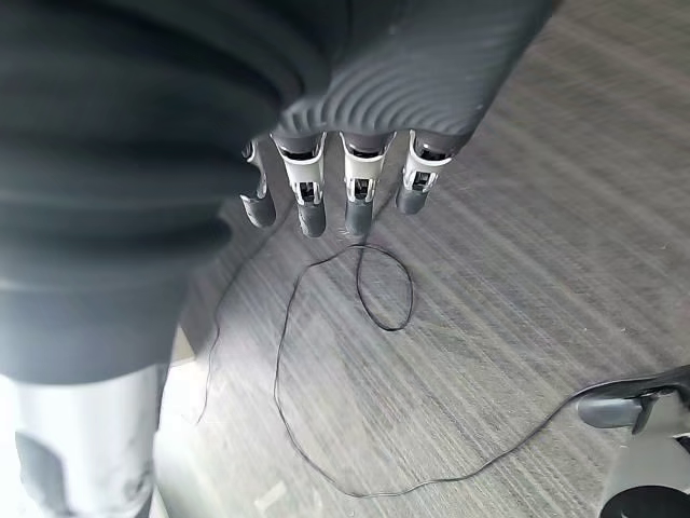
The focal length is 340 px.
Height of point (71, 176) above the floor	0.678 m
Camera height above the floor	0.688 m
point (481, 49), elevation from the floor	0.621 m
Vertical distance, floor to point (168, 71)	0.669 m
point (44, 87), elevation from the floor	0.680 m
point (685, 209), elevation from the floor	0.000 m
